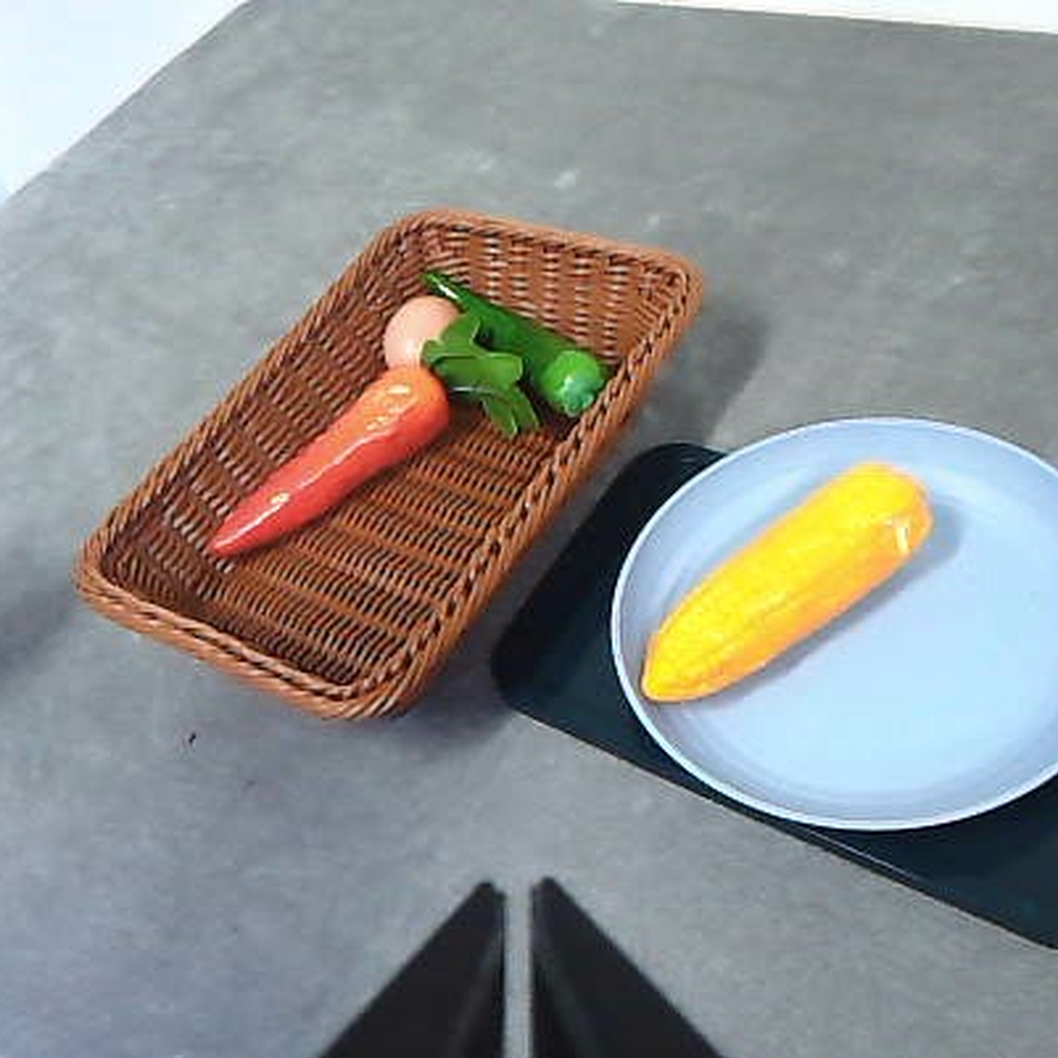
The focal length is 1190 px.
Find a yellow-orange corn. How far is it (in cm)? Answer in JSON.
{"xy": [790, 576], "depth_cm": 46.1}
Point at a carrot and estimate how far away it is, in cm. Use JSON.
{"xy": [331, 460], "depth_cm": 57.0}
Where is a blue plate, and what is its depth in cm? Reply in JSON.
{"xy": [990, 674], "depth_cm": 45.8}
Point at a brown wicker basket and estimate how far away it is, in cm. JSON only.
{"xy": [310, 618], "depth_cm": 55.6}
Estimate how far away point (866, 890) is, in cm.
42.9
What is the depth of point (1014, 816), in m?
0.426
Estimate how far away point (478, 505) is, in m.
0.571
